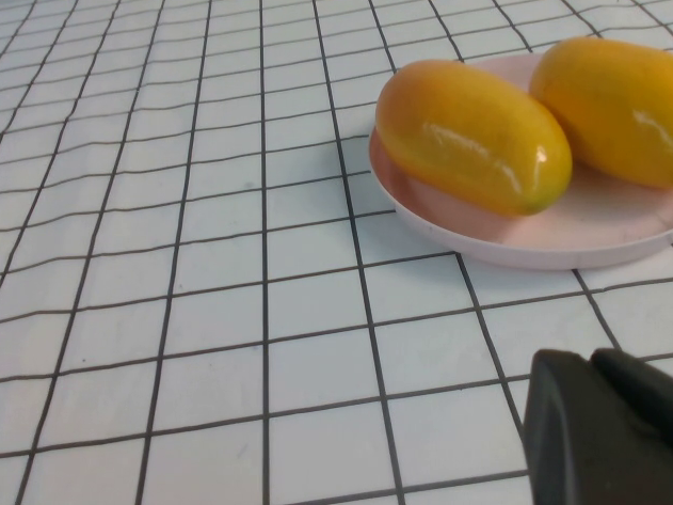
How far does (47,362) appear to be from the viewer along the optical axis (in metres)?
0.297

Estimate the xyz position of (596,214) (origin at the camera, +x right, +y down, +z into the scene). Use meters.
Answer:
(0.125, -0.018, 0.313)

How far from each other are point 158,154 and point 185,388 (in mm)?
199

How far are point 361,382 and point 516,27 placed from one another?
336mm

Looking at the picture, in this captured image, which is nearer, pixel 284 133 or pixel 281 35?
pixel 284 133

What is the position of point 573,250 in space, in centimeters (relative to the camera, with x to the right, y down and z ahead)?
(10.1, -0.1, 27.6)

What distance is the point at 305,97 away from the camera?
1.485ft

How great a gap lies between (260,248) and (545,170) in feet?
0.475

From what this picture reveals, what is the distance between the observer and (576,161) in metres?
0.341

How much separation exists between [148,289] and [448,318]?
15.0 cm

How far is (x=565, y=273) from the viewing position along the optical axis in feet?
0.953

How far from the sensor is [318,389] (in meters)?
0.263

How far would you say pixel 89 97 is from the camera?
0.502 metres

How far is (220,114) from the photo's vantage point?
0.452m

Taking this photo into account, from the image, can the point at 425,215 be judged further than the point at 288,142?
No

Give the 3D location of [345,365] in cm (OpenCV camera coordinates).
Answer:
(0.4, 4.8, 27.0)

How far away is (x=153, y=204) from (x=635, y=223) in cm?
25.9

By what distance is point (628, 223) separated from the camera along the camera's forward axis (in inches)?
12.02

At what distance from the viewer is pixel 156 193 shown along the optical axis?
0.389 m

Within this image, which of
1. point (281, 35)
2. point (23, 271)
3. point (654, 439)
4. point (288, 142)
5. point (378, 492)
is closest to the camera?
point (654, 439)

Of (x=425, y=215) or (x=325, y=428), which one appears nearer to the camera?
(x=325, y=428)

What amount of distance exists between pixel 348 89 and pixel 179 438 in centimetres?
28.1

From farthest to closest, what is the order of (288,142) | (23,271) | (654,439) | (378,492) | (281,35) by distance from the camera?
(281,35), (288,142), (23,271), (378,492), (654,439)
